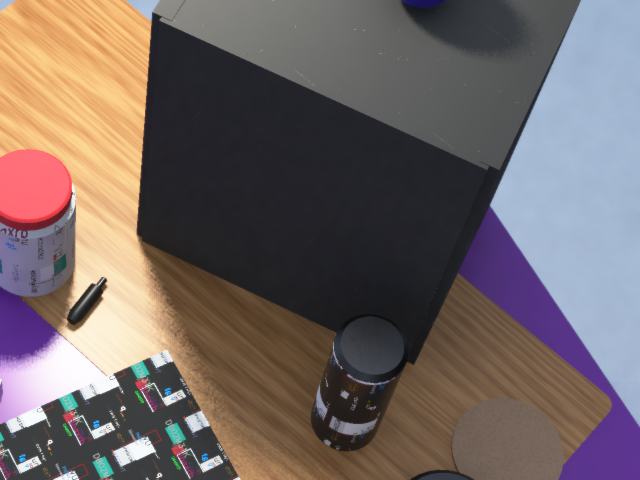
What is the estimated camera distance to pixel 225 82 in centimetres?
104.7

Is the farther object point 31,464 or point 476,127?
point 31,464

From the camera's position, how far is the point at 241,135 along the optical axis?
108.9cm

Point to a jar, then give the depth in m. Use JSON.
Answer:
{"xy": [36, 223], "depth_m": 1.138}

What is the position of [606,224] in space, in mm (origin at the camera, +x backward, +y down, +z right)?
(-2297, -23, 416)

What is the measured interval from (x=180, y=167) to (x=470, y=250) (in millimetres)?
282

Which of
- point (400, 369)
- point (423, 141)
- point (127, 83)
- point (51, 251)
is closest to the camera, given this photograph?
point (423, 141)

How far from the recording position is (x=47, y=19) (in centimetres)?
136.8

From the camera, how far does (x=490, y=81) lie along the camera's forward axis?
1036 mm

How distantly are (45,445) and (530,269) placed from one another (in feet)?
1.391

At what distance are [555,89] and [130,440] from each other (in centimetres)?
138.4

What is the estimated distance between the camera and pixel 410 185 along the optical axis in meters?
1.050

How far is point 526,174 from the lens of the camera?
7.617 feet

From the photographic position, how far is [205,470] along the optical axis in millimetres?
1168

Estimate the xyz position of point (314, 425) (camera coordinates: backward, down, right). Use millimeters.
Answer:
(-1200, 141, -4)

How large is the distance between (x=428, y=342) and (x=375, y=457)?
0.110 metres

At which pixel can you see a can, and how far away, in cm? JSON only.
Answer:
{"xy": [358, 381], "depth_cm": 109.6}

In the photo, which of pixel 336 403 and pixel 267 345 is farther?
pixel 267 345

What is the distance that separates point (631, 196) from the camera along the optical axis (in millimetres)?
2328
